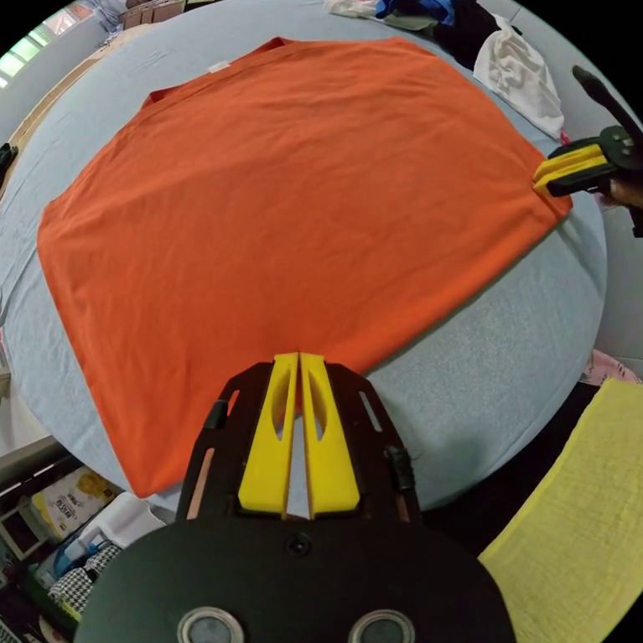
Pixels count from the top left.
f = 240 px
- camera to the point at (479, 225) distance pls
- Its depth is about 0.246 meters.
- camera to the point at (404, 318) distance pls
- Its depth is about 0.228 meters.
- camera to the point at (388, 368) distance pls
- Its depth is about 0.230 meters.
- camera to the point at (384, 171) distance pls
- Its depth is about 0.243 meters.
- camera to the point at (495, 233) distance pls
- Its depth is about 0.246 meters.
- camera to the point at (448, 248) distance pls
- Its depth is about 0.240 meters.
